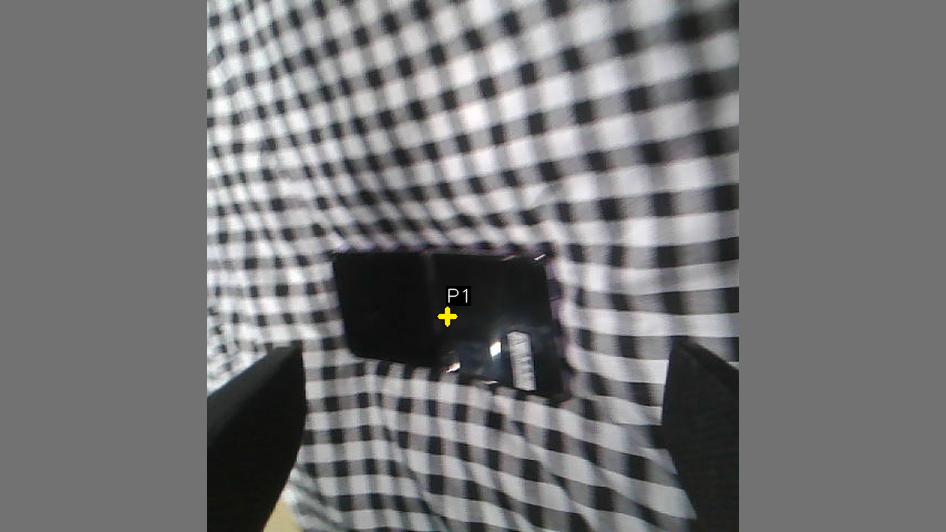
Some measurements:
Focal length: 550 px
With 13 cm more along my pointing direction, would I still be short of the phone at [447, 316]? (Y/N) Y.
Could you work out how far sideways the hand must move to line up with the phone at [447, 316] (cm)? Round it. 2 left
